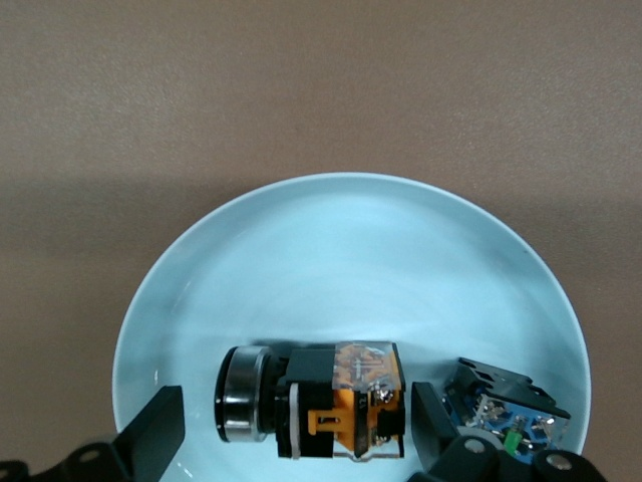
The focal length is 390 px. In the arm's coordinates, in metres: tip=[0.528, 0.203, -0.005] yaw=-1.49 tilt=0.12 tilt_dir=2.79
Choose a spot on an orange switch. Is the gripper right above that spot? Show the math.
Orange switch: pixel (316, 404)
Going straight down, the gripper lands at: (299, 392)
Gap right in the picture ≈ 0.010 m
Gap up in the picture ≈ 0.015 m (as if seen from straight overhead; perspective puts the point's pixel below the landing spot)
Picture right, in the arm's axes = (cos(yaw), sin(yaw)) = (cos(-1.49), sin(-1.49)) = (0.081, -0.997)
Picture up, in the arm's axes = (-sin(yaw), cos(yaw)) = (0.997, 0.081)
Move = gap right × picture right + gap up × picture up = 0.010 × (0.081, -0.997) + 0.015 × (0.997, 0.081) = (0.016, -0.009) m
New position = tip + move = (0.528, 0.203) + (0.016, -0.009) = (0.544, 0.194) m
Distance to move = √(0.016² + (-0.009)²) = 0.018 m
Lined up (within 0.02 m)? 0.018 < 0.02, so yes
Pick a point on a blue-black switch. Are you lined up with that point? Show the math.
Blue-black switch: pixel (503, 415)
Going straight down, the gripper lands at: (299, 392)
Gap right in the picture ≈ 0.076 m
Gap up in the picture ≈ 0.006 m (as if seen from straight overhead; perspective puts the point's pixel below the landing spot)
Picture right, in the arm's axes = (cos(yaw), sin(yaw)) = (cos(-1.49), sin(-1.49)) = (0.081, -0.997)
Picture up, in the arm's axes = (-sin(yaw), cos(yaw)) = (0.997, 0.081)
Move = gap right × picture right + gap up × picture up = 0.076 × (0.081, -0.997) + 0.006 × (0.997, 0.081) = (0.012, -0.075) m
New position = tip + move = (0.528, 0.203) + (0.012, -0.075) = (0.540, 0.128) m
Distance to move = √(0.012² + (-0.075)²) = 0.076 m
Lined up (within 0.02 m)? 0.076 ≥ 0.02, so no
